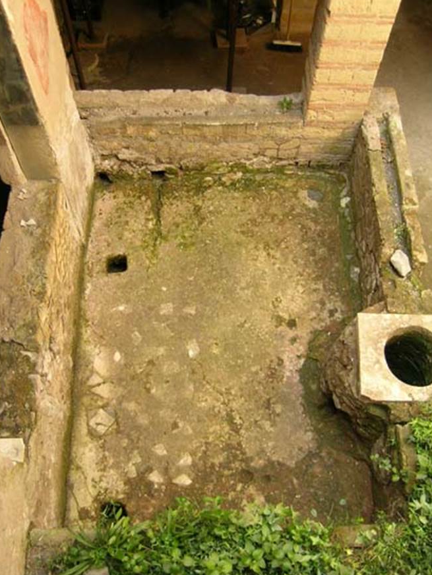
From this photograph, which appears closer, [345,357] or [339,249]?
[345,357]

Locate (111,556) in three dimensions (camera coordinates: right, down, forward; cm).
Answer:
(-53, 136, 288)

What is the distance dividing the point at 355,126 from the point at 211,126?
1.11 metres

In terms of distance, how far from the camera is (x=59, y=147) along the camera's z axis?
367 centimetres

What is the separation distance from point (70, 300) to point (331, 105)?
2365mm

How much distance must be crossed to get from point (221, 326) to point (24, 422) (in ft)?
5.15

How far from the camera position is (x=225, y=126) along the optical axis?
173 inches

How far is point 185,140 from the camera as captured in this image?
4.48 meters

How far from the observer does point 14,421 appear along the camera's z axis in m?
3.11

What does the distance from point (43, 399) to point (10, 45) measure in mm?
1921

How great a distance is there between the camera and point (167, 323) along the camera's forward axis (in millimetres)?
4178

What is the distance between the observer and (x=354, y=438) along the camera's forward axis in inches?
149

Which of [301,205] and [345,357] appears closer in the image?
[345,357]

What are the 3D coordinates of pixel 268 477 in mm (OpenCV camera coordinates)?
(335, 1221, 3686)

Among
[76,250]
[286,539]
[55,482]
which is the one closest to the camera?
[286,539]

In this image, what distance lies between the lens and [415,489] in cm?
306

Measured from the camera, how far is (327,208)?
15.2ft

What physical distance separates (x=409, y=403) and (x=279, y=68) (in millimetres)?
3938

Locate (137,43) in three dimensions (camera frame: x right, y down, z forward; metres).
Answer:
(-0.84, -2.62, 6.21)

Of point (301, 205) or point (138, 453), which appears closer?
point (138, 453)

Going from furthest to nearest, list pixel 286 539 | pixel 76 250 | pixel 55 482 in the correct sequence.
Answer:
pixel 76 250, pixel 55 482, pixel 286 539

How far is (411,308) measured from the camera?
3.64 metres

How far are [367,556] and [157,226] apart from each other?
109 inches
